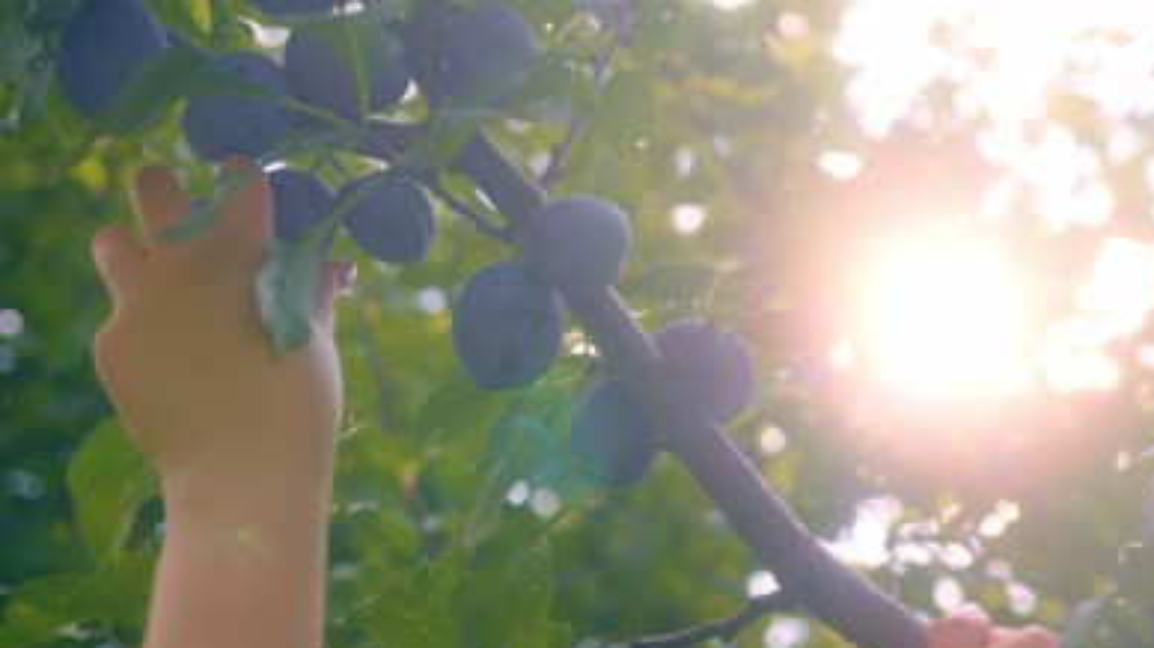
Does the blue plum at pixel (507, 328) have a width larger than 2 centimetres? (yes/no)
yes
distance from camera to the tree branch at pixel (709, 444)?
Its depth is about 77.5 centimetres.
Compute the depth of the blue plum at pixel (507, 328) in camera coordinates.
Roughly 81.0 centimetres.
How far is the blue plum at pixel (507, 328) from the twig at pixel (658, 643)?
Estimated: 11.6 centimetres.
